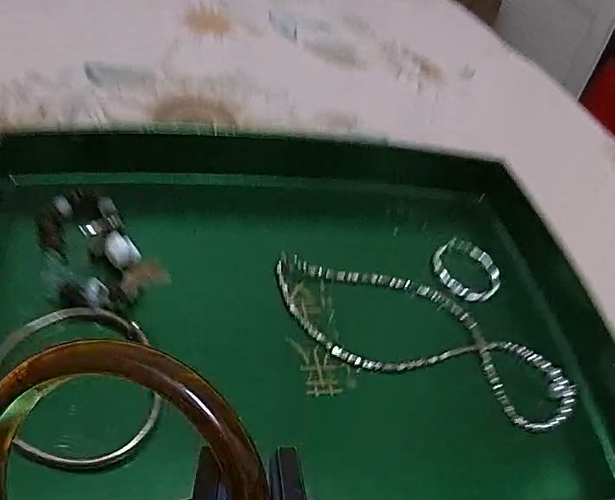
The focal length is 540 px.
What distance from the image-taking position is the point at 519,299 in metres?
0.28

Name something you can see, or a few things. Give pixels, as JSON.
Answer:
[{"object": "amber bangle", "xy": [29, 399]}, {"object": "green tray", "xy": [566, 252]}]

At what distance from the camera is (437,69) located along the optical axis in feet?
1.69

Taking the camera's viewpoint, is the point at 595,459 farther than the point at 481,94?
No

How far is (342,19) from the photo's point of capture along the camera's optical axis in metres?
0.55

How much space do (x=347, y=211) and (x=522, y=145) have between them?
8.89 inches

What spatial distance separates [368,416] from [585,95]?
1.40 meters

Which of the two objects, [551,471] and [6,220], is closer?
[551,471]

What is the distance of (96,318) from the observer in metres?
0.20

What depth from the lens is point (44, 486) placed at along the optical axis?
152 mm

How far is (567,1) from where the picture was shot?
47.96 inches

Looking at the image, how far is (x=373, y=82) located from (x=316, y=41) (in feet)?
0.27

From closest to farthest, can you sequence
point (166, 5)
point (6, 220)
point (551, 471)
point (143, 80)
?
point (551, 471) < point (6, 220) < point (143, 80) < point (166, 5)

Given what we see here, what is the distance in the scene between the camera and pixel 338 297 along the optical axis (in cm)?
24.9

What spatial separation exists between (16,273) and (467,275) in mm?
227

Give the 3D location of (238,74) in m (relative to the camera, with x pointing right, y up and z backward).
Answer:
(-0.049, 0.134, -0.387)

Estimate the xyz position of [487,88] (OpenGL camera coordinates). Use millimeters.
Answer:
(188, 171, -519)

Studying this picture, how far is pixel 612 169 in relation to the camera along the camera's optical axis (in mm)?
463
